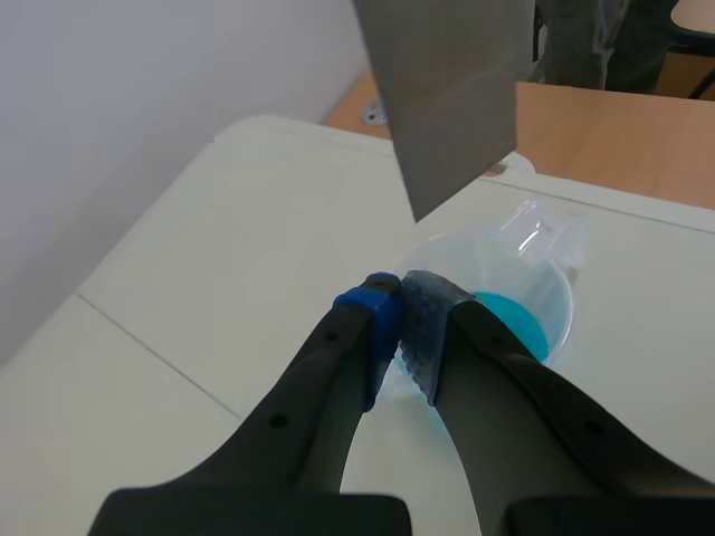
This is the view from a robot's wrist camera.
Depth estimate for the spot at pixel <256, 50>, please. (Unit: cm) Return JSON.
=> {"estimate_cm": 67.6}
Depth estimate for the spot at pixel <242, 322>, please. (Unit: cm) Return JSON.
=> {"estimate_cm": 34.9}
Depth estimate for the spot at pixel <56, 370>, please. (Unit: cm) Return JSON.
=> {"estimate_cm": 38.1}
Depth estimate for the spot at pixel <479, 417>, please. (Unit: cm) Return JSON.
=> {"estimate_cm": 9.0}
